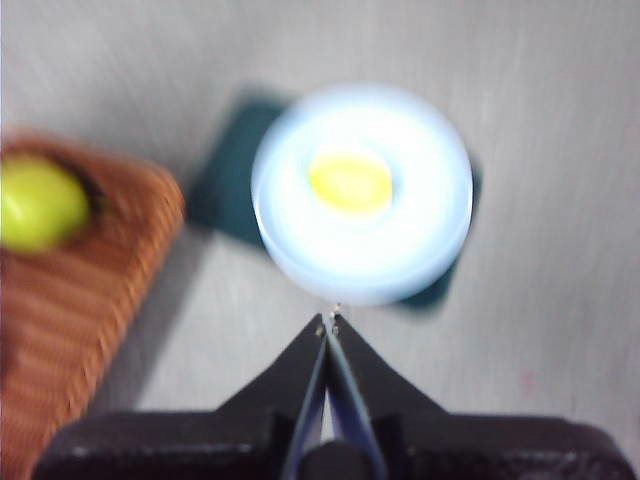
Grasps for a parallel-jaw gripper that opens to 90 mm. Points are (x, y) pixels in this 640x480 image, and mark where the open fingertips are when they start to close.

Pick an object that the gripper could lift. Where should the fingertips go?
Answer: [[301, 192], [396, 184]]

